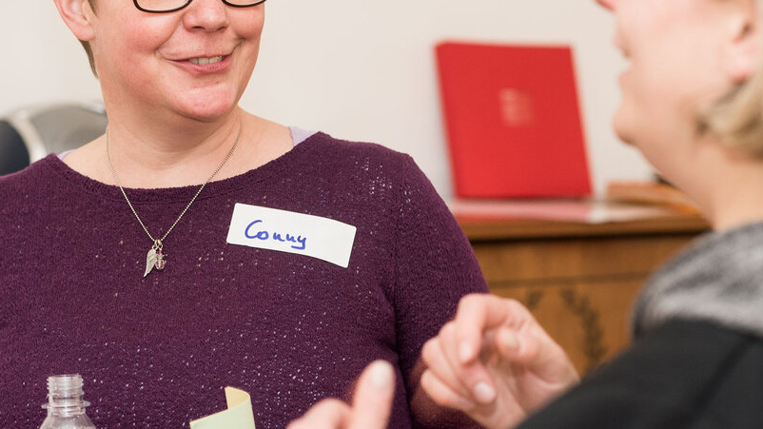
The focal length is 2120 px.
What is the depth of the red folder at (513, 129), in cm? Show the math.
Opposite edges: (442, 120), (582, 120)
Physical span ~ 18.3 cm
Apparent span = 582 - 442 = 140 px
Distance = focal length * physical span / apparent span = 2120 * 18.3 / 140 = 277.1 cm
